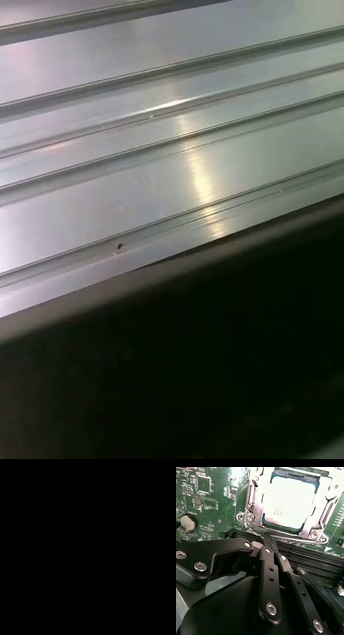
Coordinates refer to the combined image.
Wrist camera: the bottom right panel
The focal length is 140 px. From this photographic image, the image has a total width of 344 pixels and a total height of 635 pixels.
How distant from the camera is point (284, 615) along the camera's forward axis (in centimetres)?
7.4

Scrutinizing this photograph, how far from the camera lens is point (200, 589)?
72 mm

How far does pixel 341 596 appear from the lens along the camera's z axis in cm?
17.6

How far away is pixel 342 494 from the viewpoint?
4.89 inches

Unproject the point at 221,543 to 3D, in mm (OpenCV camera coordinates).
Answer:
(-27, -6, 99)

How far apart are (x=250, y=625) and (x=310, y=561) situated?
12.4 cm

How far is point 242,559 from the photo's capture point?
110 mm

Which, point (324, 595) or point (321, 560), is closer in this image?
point (324, 595)

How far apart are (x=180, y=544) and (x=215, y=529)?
3.89 inches

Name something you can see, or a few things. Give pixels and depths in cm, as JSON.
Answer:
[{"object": "square silvery cpu", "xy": [290, 502], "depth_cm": 13.1}]

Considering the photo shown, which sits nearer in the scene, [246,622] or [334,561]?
[246,622]

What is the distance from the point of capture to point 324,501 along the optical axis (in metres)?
0.13

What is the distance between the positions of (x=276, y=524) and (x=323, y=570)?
80 mm

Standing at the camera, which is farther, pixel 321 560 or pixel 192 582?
pixel 321 560

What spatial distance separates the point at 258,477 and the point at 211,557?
9.0 cm

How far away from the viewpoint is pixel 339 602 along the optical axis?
0.554ft

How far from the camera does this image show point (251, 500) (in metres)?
0.14

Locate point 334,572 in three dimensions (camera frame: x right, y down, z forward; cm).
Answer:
(8.8, 2.6, 16.5)
